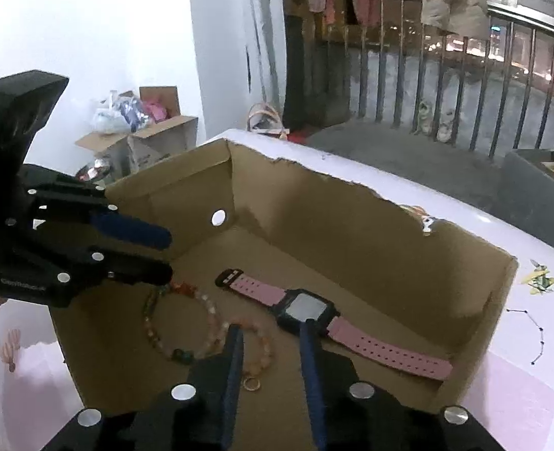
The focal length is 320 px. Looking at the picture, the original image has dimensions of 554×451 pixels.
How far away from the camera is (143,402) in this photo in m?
0.195

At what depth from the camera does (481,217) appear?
0.373m

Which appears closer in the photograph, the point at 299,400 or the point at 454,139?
the point at 299,400

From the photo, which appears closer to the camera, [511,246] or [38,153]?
[511,246]

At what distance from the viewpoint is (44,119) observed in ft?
0.482

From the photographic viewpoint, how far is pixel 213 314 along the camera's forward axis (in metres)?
0.267

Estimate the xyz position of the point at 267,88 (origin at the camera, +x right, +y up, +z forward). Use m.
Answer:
(-0.038, 0.612, 1.314)

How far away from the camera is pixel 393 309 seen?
24.1 centimetres

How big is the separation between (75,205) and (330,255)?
20.8 centimetres

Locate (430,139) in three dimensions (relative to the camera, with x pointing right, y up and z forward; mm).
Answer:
(1034, 603, 1904)

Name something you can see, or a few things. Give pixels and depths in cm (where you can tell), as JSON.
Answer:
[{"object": "pink-strap watch", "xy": [305, 309], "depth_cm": 24.7}, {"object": "white table", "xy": [543, 378]}, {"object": "open cardboard box", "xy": [323, 215], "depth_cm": 25.9}, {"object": "small gold ring", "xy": [253, 384]}]

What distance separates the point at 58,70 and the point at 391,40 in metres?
1.938

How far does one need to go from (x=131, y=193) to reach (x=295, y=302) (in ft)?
0.561

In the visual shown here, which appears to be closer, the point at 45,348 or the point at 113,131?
the point at 45,348

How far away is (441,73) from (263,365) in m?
2.085

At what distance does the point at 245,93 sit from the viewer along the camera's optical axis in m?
1.338

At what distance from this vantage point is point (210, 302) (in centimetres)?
27.9

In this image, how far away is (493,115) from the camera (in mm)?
1534
